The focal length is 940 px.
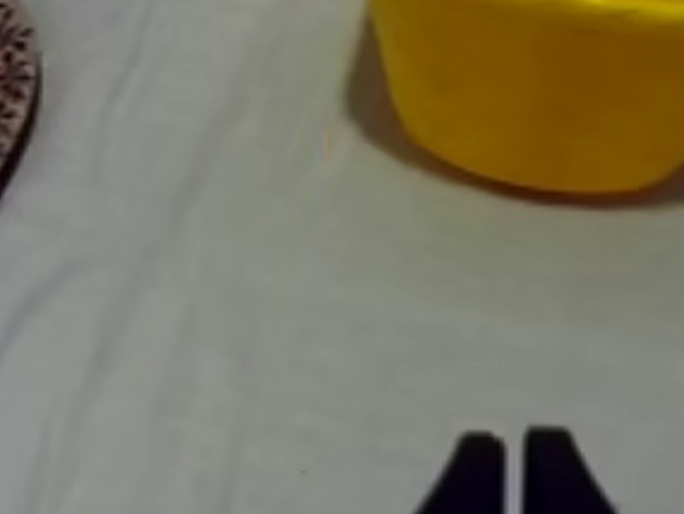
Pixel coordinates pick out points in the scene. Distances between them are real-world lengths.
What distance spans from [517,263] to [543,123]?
0.055m

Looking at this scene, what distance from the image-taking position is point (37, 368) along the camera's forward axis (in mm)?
314

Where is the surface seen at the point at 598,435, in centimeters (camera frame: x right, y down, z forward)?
(8.7, 6.2, 30.8)

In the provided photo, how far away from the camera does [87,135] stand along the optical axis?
1.300ft

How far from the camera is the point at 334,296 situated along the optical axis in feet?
1.126

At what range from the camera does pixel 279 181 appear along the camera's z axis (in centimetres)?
38.3

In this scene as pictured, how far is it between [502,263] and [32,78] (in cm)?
22.3

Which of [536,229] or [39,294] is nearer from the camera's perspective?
[39,294]

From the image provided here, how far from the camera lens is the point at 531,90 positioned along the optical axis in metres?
0.338

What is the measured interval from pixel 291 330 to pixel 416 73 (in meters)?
0.111

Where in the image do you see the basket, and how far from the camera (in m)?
[570, 51], 0.319 m

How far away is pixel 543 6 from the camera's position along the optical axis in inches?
11.99

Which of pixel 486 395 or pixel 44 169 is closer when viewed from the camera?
pixel 486 395

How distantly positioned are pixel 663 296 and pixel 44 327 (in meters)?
0.237

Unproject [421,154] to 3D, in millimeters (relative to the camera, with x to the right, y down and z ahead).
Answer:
(34, -44, 400)

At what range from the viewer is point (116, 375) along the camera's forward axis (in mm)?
314

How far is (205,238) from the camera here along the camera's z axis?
35.9 cm

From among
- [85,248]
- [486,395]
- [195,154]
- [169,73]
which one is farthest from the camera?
[169,73]
